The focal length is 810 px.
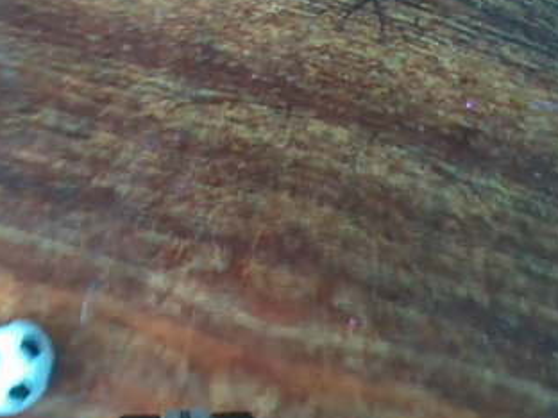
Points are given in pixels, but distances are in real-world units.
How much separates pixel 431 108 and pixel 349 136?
38 millimetres

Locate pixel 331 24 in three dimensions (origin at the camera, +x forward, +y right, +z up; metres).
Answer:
(0.351, 0.022, 0.080)

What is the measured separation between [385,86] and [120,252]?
0.136 meters

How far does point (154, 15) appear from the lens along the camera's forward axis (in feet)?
1.117

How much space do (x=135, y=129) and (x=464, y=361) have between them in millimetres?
181

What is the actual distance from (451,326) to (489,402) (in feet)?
0.131

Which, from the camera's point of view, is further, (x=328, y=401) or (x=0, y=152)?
(x=328, y=401)

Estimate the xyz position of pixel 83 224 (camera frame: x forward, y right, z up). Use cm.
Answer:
(34.5, -8.5, -0.7)

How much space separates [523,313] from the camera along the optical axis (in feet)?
1.240

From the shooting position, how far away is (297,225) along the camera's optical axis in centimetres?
35.9

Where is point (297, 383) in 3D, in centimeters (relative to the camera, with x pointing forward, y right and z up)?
(36.5, 0.8, -7.8)

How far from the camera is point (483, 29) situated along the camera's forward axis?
1.189ft

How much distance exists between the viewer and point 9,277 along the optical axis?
0.342 meters

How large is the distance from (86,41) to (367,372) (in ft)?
0.628

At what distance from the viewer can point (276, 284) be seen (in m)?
0.360

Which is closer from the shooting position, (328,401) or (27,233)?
(27,233)

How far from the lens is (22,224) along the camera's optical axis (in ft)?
1.118

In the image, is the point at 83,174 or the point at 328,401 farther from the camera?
the point at 328,401

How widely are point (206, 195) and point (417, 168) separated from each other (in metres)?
0.094

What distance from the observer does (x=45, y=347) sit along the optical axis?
1.068 ft

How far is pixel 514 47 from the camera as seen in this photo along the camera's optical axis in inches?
14.39
